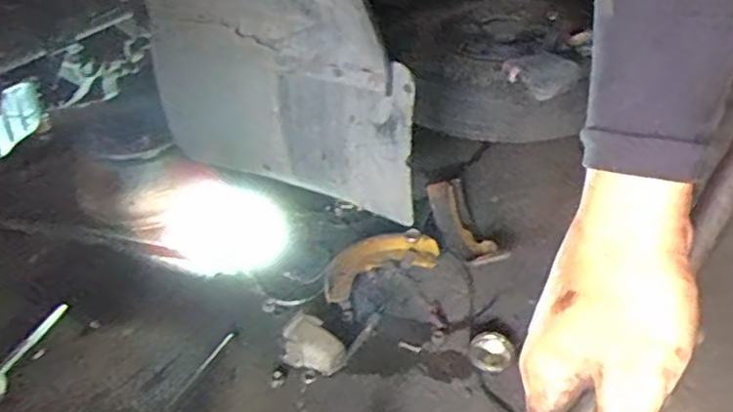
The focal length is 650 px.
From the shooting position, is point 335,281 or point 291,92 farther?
point 335,281

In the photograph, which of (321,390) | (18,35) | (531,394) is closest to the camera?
(531,394)

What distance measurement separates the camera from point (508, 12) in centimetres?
181.8

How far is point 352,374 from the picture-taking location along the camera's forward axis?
3.741 ft

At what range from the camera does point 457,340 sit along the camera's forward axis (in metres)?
1.202

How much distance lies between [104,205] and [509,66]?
108.6cm

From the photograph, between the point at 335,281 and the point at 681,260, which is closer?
the point at 681,260

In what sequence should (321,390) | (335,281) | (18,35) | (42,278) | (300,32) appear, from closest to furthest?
(18,35)
(300,32)
(321,390)
(335,281)
(42,278)

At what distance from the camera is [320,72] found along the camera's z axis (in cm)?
89.1

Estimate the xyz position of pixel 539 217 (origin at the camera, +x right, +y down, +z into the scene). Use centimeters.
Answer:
(37.7, 2.4, 141.7)

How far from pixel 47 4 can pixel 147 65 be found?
447mm

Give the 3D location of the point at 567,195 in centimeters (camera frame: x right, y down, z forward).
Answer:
(45.0, -2.3, 146.2)

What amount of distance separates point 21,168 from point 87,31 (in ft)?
1.389

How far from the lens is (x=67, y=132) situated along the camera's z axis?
1.224 meters

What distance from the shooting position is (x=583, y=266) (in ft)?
1.038

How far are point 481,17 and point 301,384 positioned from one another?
1.167 m

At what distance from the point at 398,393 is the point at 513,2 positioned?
1206 mm

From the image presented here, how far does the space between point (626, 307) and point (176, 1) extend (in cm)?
86.8

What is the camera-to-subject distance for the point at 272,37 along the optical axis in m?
0.883

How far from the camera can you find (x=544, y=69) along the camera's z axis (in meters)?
1.686

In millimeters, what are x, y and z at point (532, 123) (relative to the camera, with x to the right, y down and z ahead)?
(415, -207, 1630)

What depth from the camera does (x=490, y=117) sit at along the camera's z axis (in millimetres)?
1677
